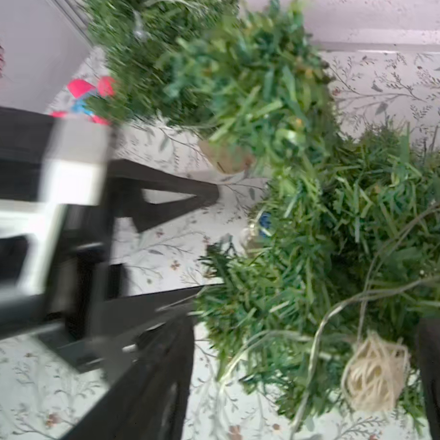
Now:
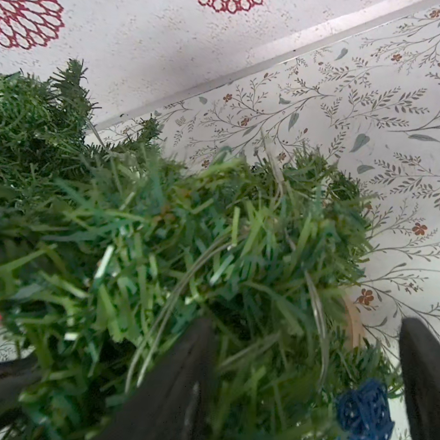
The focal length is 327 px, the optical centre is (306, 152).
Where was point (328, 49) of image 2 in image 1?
[430, 57]
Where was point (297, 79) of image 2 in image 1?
[394, 73]
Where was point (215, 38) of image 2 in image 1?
[330, 6]
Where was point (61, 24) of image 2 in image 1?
out of view
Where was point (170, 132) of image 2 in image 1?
hidden
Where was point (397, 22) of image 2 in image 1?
out of view
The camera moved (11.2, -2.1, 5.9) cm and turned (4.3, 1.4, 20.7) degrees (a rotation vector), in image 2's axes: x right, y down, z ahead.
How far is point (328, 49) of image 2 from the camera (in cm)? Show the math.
Match in image 1: (430, 57)
Lens distortion: small, but non-square pixels can throw off triangulation
Depth by eye ≈ 55.9 cm
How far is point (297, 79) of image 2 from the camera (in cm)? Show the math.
Match in image 1: (394, 73)
Lens distortion: small, but non-square pixels can throw off triangulation
Depth by eye ≈ 55.3 cm
